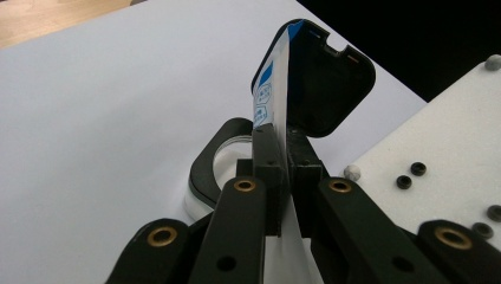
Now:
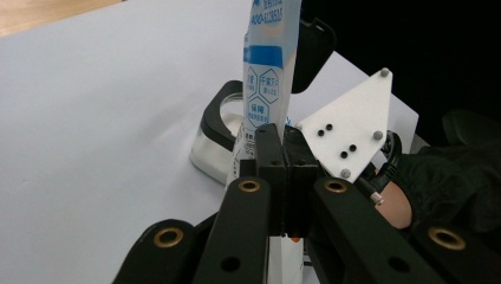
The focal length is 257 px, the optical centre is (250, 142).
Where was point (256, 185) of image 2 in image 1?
on the gripper
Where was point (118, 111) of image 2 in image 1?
[106, 142]
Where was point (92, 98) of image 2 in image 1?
[78, 126]
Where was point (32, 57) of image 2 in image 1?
[18, 76]
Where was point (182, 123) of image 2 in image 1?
[180, 157]
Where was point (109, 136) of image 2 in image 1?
[91, 174]
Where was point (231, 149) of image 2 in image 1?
hidden
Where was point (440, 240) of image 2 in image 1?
on the gripper
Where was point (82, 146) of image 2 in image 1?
[58, 187]
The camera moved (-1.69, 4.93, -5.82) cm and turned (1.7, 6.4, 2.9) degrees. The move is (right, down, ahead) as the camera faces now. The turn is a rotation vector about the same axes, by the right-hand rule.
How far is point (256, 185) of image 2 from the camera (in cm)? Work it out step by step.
Match in image 1: it moves with the camera, so can't triangulate
Estimated depth ~ 7.6 cm
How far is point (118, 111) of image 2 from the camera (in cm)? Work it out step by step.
Match in image 1: (106, 142)
Lens distortion: small
Without the rotation = (106, 142) rotated by (-1.7, -6.4, -2.9) degrees = (66, 159)
Disparity in x = 66 - 118 = -52 px
Pixels from centre = 66 - 250 = -184 px
Depth = (focal length * move right - pixels from centre * move ahead) / disparity = (257 * (-1.69) - (-184) * (-5.82)) / (-52) = (-434.33 - 1070.88) / (-52) = -1505.21 / (-52) = 28.9 cm
